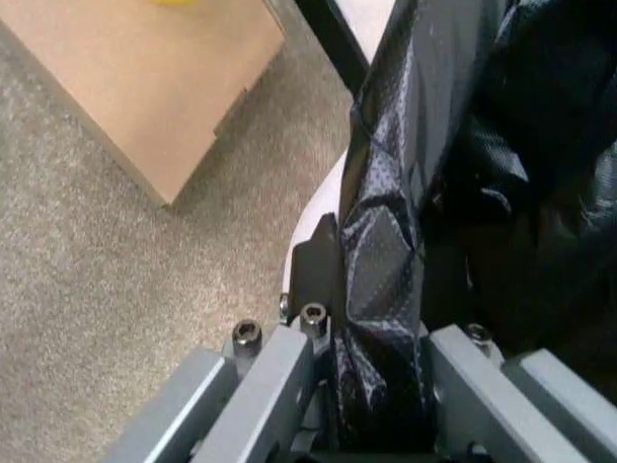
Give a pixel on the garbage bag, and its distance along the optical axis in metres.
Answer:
(383, 294), 0.084 metres

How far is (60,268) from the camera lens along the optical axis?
0.29 metres

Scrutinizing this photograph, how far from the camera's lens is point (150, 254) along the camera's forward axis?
1.078 feet

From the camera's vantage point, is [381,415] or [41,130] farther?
[41,130]

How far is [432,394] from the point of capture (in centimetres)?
8.5

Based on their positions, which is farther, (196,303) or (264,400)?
(196,303)

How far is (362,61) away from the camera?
42.6 cm

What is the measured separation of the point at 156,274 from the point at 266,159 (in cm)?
15.8

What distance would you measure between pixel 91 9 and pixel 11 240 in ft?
0.51

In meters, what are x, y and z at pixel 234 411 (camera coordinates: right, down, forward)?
(-0.015, 0.028, 0.067)

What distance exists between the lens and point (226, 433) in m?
0.06

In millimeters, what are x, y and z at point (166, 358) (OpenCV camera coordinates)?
(-145, 98, 336)

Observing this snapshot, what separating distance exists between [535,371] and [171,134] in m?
0.28

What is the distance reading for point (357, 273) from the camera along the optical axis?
8.7 centimetres

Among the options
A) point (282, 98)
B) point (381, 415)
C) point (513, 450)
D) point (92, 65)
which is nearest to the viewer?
point (513, 450)

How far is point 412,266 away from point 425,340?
16 mm

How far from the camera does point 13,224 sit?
0.27 m

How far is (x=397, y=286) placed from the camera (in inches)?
3.30
